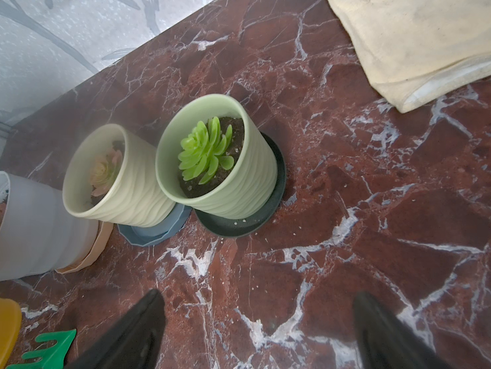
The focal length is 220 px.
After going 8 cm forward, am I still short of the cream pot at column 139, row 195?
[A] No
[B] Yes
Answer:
B
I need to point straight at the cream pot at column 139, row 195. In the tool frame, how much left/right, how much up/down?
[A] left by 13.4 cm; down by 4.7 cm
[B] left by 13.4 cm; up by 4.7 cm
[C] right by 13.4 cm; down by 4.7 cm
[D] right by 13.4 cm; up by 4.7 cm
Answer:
A
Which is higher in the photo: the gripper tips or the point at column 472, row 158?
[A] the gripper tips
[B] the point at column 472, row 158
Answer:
B
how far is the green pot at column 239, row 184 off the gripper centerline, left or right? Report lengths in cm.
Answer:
left by 1.7 cm
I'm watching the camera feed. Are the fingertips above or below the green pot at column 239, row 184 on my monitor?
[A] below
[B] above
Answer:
A
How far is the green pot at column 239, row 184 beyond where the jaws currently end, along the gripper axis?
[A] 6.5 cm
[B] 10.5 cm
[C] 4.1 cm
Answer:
B
